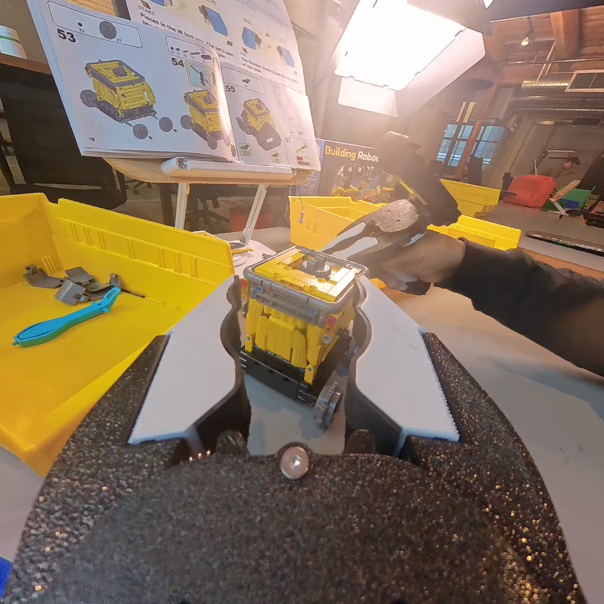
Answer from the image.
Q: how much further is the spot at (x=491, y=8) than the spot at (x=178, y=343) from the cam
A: 2.58 metres
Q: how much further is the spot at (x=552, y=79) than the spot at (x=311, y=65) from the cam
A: 2.07 metres
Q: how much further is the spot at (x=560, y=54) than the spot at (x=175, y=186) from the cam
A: 2.06 metres
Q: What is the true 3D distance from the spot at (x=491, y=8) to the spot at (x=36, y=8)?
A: 4.35 metres
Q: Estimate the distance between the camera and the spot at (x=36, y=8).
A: 0.22 metres
